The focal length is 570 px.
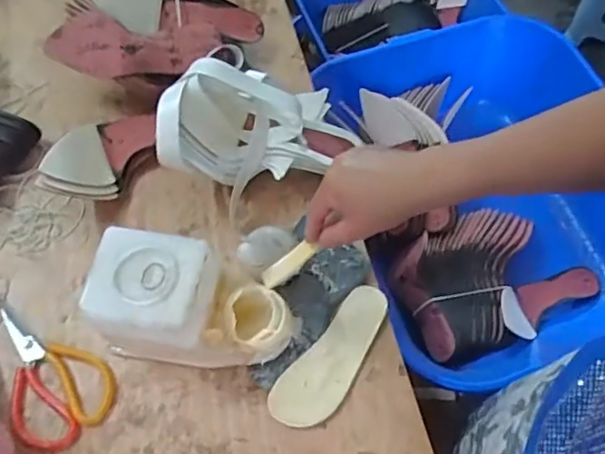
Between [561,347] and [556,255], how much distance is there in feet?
0.630

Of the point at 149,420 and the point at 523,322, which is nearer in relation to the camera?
the point at 149,420

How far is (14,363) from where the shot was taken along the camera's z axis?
0.673 meters

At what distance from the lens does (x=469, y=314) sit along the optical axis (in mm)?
894

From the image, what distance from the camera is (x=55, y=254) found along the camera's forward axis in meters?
0.741

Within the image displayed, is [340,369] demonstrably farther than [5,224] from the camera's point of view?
No

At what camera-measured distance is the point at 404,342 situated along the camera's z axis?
0.840 metres

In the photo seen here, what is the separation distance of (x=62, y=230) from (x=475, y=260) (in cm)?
61.6

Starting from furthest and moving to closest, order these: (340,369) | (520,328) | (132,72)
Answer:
(520,328) > (132,72) > (340,369)

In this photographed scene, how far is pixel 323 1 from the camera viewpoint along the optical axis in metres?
1.602

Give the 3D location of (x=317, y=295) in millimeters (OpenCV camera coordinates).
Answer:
(18, 82, 690)

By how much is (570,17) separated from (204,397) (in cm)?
180.4

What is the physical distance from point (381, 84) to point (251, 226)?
0.475 metres

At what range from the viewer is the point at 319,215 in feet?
1.715

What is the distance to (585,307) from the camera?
3.019 ft

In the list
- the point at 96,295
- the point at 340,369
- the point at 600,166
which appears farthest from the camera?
the point at 340,369

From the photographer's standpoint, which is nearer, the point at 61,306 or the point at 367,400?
the point at 367,400

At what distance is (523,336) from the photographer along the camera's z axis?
86.9 cm

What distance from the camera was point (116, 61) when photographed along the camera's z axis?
29.26 inches

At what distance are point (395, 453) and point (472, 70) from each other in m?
0.730

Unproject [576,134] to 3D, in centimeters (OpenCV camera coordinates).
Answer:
(20.3, -6.8, 41.6)

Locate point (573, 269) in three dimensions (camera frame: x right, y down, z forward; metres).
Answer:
(0.466, 0.073, 0.965)

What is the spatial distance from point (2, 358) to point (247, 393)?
0.289 metres
